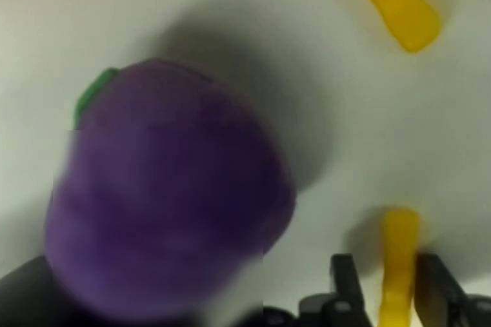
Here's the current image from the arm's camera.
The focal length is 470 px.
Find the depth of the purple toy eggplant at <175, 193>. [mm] around 120 mm
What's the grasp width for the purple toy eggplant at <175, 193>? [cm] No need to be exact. around 8 cm
